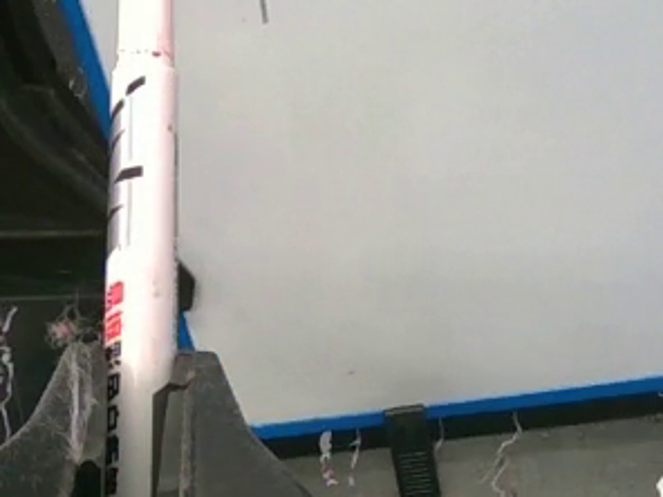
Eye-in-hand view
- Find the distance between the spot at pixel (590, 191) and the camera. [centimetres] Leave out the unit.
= 28.3
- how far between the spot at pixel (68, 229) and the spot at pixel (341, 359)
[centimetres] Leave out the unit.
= 10.0
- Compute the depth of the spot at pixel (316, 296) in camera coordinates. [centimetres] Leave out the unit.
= 31.0
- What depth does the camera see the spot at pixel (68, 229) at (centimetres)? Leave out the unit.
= 27.5
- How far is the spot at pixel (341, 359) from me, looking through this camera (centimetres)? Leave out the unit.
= 32.1
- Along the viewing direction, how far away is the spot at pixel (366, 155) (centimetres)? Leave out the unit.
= 28.5
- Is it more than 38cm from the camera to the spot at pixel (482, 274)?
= no
